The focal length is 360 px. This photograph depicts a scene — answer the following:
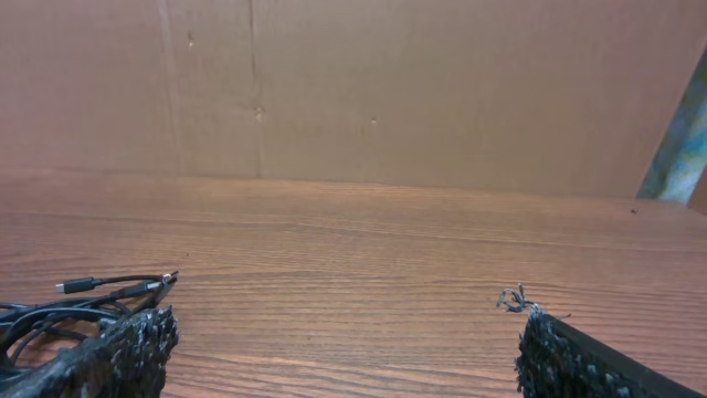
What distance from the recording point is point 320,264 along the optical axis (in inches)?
16.53

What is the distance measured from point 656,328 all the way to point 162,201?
63.2cm

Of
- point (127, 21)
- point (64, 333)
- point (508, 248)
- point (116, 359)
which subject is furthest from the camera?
point (127, 21)

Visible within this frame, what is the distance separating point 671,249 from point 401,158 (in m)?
0.397

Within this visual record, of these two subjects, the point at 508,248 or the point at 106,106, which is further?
the point at 106,106

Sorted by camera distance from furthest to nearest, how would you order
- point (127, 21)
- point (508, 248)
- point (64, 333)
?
1. point (127, 21)
2. point (508, 248)
3. point (64, 333)

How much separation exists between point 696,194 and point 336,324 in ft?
2.171

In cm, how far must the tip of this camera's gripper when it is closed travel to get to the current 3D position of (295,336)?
25.0

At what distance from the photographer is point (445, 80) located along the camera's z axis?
22.17 inches

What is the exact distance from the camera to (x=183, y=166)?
0.642 m

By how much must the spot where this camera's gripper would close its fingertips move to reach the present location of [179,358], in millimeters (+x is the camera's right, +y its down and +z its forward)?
(-142, 100, 202)

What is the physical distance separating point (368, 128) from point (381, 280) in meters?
0.289

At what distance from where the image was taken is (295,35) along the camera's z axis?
0.545m

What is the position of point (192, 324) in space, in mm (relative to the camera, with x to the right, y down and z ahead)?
(-146, 118, 331)

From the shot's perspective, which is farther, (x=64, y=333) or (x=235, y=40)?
(x=235, y=40)

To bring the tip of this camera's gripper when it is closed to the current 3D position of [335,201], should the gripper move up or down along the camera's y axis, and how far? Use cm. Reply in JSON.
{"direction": "up", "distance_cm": 2.8}

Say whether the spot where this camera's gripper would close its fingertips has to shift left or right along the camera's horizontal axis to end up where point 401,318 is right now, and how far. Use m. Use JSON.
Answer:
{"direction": "right", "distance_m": 0.050}

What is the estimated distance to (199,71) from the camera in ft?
1.880

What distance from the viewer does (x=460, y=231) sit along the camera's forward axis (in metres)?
0.501

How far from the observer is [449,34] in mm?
535

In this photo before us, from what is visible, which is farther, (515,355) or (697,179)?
(697,179)

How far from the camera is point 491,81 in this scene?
0.561m

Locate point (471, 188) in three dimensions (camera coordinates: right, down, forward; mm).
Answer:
(215, -16, 638)

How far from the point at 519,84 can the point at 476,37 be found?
0.337 ft

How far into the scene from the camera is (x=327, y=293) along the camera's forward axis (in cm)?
37.6

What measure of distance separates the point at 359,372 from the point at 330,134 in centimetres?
40.3

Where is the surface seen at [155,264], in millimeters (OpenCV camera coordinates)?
(-224, 77, 409)
